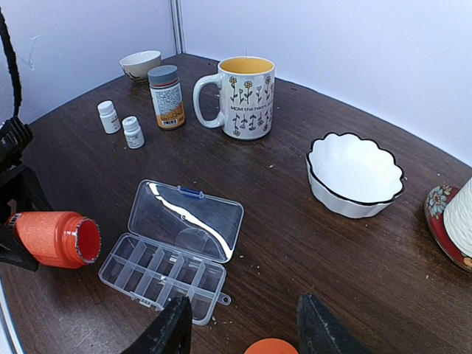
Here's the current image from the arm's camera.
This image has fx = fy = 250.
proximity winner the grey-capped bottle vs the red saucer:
The red saucer.
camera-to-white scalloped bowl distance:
34.1 centimeters.
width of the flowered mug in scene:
12.2 centimeters.
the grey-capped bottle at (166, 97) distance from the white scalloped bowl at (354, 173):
32.1 centimeters.
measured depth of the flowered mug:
35.3 centimeters.
